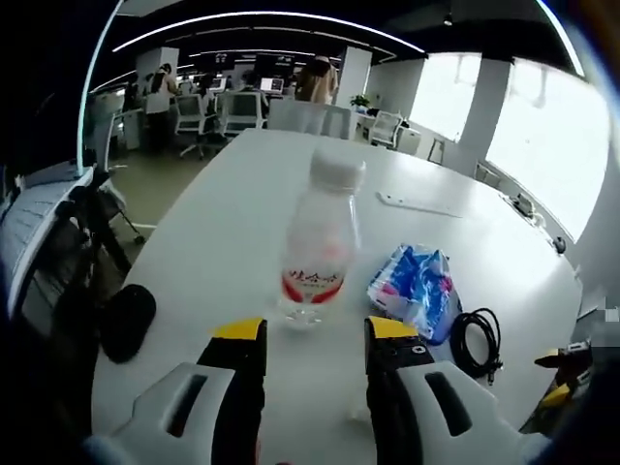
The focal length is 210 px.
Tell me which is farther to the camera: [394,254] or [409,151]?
[409,151]

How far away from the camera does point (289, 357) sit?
0.171m

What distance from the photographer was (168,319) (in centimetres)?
16.5

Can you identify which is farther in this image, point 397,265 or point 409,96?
point 409,96

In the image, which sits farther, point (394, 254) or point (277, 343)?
point (394, 254)

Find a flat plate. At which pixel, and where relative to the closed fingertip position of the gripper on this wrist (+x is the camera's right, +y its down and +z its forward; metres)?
(417, 203), offset (0.271, -0.123, 0.373)

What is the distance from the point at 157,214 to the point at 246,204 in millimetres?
1563

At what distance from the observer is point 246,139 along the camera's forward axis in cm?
68.3

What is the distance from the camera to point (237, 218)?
32.1cm

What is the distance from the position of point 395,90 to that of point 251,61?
11.778 ft

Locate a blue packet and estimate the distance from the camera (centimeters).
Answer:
[417, 289], 20.8 centimeters

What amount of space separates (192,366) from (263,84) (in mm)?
3431

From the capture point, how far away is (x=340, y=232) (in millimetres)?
126

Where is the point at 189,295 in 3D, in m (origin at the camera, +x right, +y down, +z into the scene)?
(-0.147, 0.075, 0.196)

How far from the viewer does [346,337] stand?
19.9 cm

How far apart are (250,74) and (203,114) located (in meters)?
1.099

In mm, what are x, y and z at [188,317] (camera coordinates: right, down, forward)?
(-138, 93, 176)

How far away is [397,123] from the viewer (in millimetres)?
2766

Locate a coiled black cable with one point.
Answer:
(475, 339)

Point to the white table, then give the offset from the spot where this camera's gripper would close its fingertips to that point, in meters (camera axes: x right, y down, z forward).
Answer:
(242,194), offset (-0.142, -0.123, 0.255)

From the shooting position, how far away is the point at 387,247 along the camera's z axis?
332 millimetres

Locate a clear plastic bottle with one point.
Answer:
(318, 242)
